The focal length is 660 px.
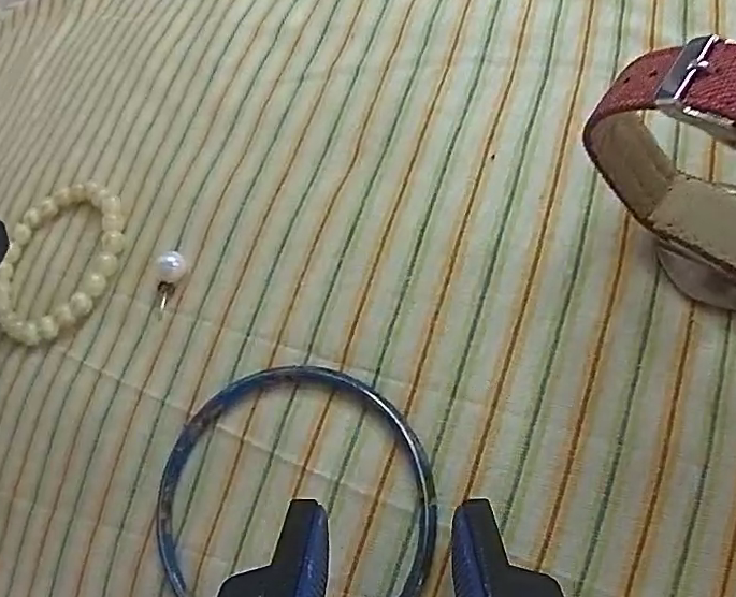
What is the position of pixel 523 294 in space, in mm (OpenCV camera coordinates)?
(34, -1, 144)

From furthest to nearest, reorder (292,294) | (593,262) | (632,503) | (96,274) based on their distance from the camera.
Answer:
(96,274) → (292,294) → (593,262) → (632,503)

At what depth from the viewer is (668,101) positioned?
0.097m

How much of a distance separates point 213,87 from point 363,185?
78 mm

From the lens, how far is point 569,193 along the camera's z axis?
0.151 meters

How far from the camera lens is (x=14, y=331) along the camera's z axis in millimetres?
197

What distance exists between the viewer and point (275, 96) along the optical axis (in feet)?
0.658

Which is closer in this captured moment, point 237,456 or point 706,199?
point 706,199

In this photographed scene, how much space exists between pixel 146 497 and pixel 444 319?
8.8 centimetres

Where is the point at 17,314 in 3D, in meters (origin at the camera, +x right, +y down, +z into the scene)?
(-0.119, 0.003, 0.203)

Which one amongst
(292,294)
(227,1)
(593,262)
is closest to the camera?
(593,262)

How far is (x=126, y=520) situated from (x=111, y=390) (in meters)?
0.038

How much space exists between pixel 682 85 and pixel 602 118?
0.83 inches

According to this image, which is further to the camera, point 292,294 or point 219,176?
point 219,176

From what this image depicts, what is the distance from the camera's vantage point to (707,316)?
12.8 cm

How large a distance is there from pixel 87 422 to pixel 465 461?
108 mm

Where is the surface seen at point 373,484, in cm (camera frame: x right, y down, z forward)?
(0.1, 4.0, 13.8)

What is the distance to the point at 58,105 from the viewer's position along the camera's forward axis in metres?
0.248

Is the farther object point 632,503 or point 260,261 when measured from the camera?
point 260,261

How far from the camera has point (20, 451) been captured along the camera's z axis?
0.589 ft

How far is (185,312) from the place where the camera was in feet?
0.579

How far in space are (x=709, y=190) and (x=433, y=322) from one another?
0.070 metres

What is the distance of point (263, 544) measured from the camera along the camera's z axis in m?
0.141
